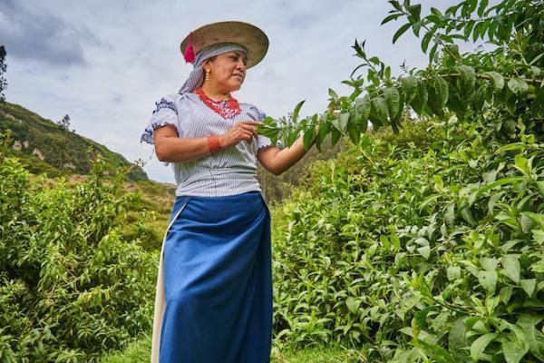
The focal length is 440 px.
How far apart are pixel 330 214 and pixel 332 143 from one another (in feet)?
6.41

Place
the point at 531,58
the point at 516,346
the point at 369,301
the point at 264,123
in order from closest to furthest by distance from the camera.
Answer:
the point at 516,346
the point at 264,123
the point at 531,58
the point at 369,301

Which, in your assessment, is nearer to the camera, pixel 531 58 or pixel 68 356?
pixel 531 58

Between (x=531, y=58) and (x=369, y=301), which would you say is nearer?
(x=531, y=58)

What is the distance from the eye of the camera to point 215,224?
1870 mm

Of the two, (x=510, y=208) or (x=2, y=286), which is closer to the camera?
(x=510, y=208)

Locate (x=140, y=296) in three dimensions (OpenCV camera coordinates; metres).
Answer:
(-1.20, 1.04, 3.96)

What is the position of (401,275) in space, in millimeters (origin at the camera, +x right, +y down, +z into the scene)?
(625, 454, 2109)

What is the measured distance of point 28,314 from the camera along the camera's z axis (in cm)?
334

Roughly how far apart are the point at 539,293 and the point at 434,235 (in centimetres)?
65

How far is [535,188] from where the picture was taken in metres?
1.36

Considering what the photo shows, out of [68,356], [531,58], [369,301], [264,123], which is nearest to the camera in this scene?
[264,123]

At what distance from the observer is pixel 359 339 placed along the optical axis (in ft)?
8.93

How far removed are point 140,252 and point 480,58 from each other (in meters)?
3.13

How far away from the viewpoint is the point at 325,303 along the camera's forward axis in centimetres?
295

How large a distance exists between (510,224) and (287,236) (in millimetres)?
2298

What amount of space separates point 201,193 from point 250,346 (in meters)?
0.72

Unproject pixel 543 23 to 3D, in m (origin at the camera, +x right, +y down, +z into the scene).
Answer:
(1.10, -0.64, 1.76)

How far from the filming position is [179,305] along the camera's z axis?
1.69 metres

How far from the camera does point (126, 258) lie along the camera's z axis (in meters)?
3.74

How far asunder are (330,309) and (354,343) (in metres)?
0.31

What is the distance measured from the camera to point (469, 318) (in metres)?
1.17

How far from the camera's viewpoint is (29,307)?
3.41 m
